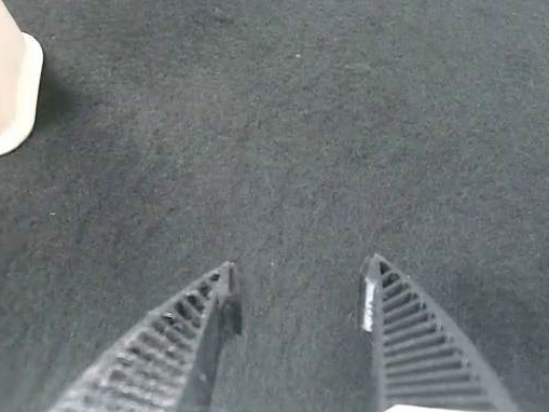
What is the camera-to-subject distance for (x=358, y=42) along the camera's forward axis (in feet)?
0.86

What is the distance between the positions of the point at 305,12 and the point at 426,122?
0.304 ft

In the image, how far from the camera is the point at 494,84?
0.25 meters

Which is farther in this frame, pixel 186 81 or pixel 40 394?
pixel 186 81

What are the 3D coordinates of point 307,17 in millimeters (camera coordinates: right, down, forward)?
(18, -104, 271)

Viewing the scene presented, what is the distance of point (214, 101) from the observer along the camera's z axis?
0.833ft

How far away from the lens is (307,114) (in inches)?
9.79

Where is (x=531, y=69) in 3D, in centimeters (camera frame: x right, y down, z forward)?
(13.2, -7.0, 25.3)

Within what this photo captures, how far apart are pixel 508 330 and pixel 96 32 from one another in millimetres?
256

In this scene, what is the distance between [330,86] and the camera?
0.25m

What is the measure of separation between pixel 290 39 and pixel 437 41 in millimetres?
78

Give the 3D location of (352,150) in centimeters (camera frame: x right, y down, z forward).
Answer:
(3.8, -2.7, 24.1)

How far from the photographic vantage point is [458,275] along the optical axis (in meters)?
0.22

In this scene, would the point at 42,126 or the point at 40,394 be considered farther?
the point at 42,126

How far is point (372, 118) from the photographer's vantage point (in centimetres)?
24.6

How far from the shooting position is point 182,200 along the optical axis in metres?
0.23

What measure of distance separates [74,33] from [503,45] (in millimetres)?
232

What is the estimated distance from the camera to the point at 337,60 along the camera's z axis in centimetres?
25.8

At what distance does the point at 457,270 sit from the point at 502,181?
4.9 centimetres

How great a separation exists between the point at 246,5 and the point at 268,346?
0.608 feet
